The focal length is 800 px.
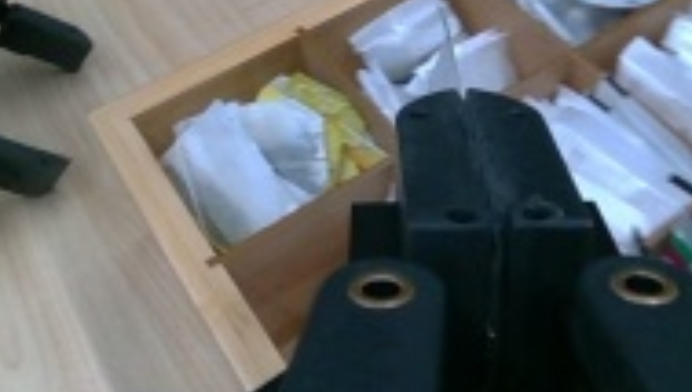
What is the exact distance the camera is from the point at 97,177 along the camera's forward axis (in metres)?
0.35

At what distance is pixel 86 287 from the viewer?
0.32m

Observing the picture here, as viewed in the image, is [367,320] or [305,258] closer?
[367,320]

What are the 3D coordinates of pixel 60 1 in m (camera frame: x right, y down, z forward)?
(-0.152, -0.105, 0.426)

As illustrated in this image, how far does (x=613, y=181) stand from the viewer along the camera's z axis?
242mm

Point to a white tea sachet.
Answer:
[459, 64]

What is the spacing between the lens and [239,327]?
0.733 ft

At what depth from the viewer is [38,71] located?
0.40 meters

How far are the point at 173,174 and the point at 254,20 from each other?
0.15m

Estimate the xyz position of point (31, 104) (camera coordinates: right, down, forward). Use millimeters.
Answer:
(-149, -44, 384)

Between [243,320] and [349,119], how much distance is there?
3.15 inches

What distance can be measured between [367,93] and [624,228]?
0.310ft

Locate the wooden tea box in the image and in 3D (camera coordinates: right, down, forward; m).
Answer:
(170, 152), at (-0.059, -0.016, 0.274)

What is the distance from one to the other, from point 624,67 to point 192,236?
0.15m

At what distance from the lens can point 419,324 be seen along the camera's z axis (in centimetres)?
6.6

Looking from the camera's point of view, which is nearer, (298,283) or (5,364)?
(298,283)

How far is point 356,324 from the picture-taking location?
0.07m

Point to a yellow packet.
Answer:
(338, 130)

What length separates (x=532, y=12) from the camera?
28.9 centimetres

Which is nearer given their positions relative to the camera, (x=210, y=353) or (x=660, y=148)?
(x=660, y=148)
